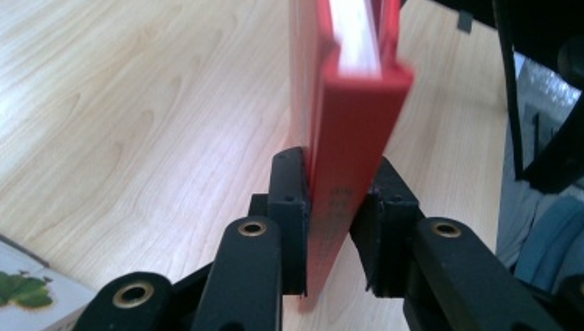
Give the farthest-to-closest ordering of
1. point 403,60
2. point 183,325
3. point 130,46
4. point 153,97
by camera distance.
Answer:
point 403,60 → point 130,46 → point 153,97 → point 183,325

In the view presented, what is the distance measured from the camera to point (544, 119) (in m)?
1.376

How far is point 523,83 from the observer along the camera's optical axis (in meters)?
1.473

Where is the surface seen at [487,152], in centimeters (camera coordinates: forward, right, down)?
(38.1, 22.2, -1.5)

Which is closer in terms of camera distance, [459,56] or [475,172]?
[475,172]

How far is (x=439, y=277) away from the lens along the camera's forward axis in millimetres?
63

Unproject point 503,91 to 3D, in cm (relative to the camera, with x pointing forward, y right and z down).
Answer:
(44.2, 27.8, -9.7)

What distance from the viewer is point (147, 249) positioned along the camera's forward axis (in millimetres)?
257

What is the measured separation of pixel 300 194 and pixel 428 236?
0.100 ft

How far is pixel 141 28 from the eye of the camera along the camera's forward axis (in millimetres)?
367

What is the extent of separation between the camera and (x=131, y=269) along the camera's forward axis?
0.248m

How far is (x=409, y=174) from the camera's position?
343mm

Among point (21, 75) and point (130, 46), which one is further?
point (130, 46)

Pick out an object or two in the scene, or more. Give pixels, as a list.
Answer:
- red book (356, 110)

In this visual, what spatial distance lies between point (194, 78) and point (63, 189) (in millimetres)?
157

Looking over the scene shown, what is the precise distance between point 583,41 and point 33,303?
0.570 metres

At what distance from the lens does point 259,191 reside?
0.299 m

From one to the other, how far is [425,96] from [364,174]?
369 mm
